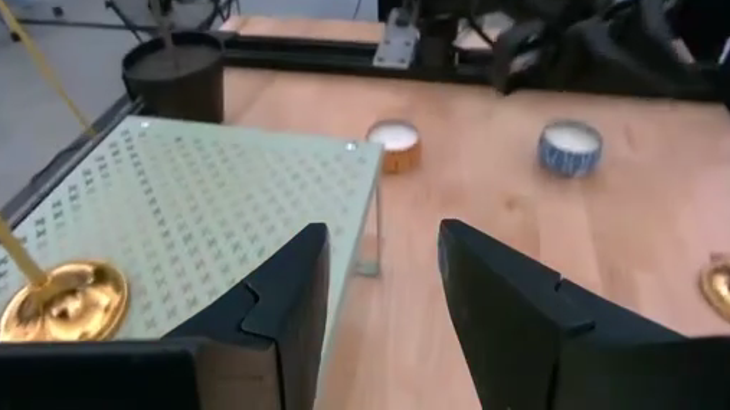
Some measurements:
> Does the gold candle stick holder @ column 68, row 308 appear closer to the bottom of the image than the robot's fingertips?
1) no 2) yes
2
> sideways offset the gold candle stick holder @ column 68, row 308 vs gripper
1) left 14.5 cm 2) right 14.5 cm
1
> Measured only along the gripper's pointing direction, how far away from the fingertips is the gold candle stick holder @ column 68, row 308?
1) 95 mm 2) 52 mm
1
